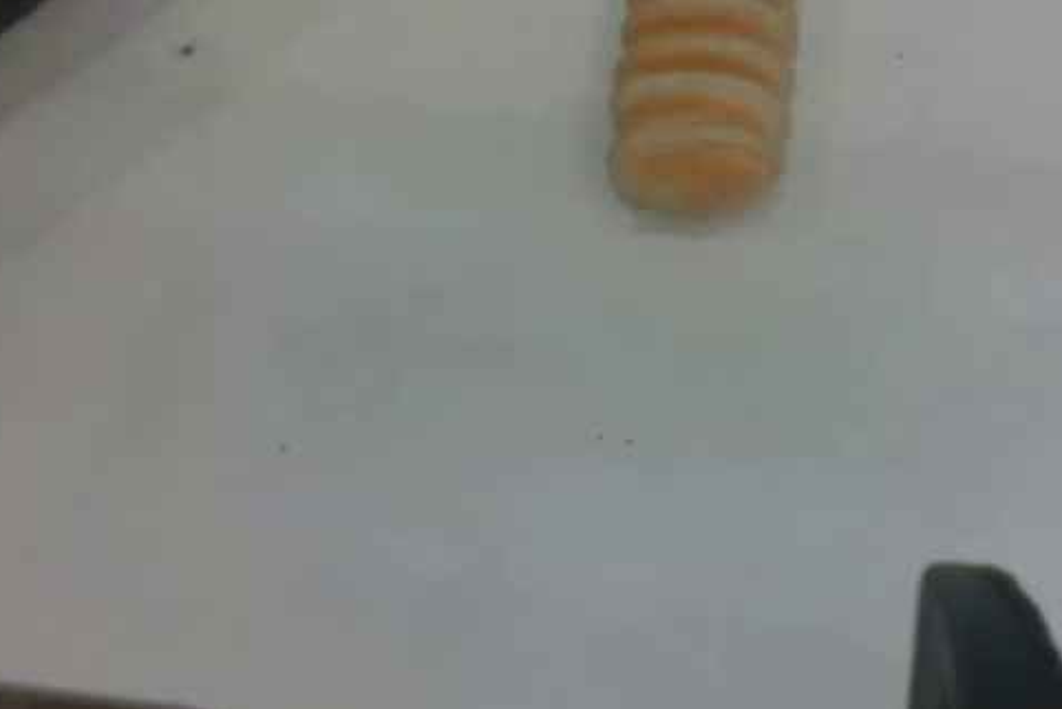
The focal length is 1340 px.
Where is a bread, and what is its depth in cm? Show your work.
Location: (703, 82)
Endpoints: (622, 36), (794, 52)
Span in the image = √((794 − 622)² + (52 − 36)²) = 173 px
Actual span ≈ 6.2 cm
Depth = focal length × actual span ÷ span in the image = 1340 × 6.2 ÷ 173 = 48.0 cm
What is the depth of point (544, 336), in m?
0.464
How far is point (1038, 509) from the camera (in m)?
0.437
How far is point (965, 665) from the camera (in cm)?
10.4
